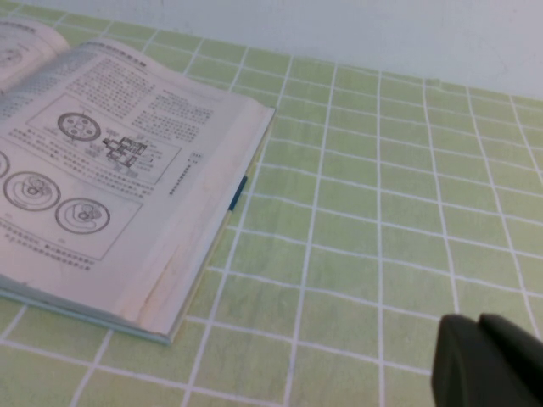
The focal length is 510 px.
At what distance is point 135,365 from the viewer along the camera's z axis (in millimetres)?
258

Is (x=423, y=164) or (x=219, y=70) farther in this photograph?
(x=219, y=70)

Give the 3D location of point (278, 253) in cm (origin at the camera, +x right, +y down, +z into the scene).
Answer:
(0.6, 2.6, 33.4)

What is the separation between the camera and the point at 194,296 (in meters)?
0.296

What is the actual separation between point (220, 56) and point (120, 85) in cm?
14.9

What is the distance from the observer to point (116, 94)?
41.1cm

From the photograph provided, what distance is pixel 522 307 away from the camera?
333 millimetres

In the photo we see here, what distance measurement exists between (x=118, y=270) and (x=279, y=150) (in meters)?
0.185

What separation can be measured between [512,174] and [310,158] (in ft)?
0.594

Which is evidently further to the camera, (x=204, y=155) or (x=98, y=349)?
(x=204, y=155)

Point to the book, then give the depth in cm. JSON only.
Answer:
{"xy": [109, 170], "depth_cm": 34.8}

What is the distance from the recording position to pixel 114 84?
16.54 inches

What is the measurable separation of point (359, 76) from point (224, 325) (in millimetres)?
362

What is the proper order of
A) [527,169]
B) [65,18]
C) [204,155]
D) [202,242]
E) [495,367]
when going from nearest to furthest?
1. [495,367]
2. [202,242]
3. [204,155]
4. [527,169]
5. [65,18]

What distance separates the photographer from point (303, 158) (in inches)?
16.64

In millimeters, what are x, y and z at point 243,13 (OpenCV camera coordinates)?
(-28, -215, 551)

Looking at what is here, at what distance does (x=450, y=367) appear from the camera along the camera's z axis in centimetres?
10.5

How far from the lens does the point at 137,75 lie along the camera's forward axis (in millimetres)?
442
